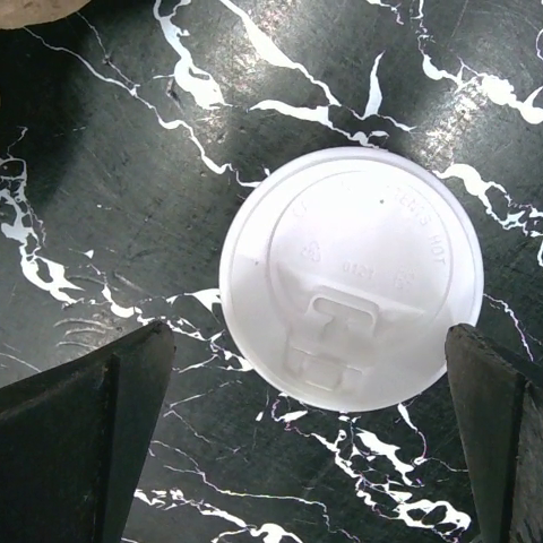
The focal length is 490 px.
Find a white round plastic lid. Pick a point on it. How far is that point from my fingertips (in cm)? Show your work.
Where the fingertips would meet: at (306, 334), depth: about 14.9 cm
White round plastic lid: at (353, 277), depth: about 15.5 cm
Ahead = object depth - fingertip depth = 15.5 - 14.9 = 0.6 cm
Right of the fingertips: about 1.5 cm
Down from the fingertips: about -1.7 cm
Straight-line distance = sqrt(ahead^2 + right^2 + down^2) = sqrt(0.6^2 + 1.5^2 + (-1.7)^2) = 2.3 cm
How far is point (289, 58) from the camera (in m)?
0.176
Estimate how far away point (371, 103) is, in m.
0.183
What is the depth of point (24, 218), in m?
0.200
